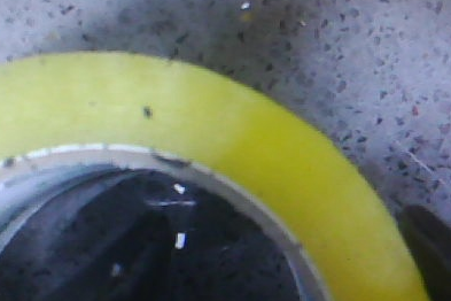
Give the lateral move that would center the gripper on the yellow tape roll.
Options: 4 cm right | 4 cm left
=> 4 cm left
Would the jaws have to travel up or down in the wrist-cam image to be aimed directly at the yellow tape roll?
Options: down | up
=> up
